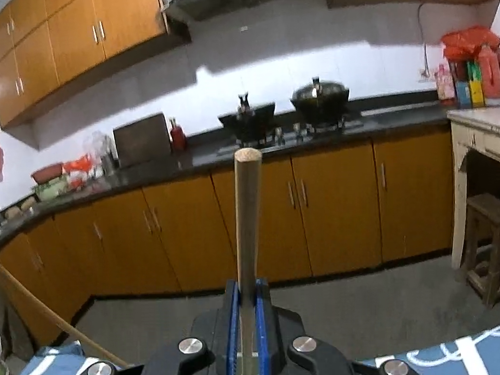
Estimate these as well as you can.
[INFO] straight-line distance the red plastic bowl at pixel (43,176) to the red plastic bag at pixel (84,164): 13.8 inches
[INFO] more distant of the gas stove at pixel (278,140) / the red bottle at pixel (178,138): the red bottle
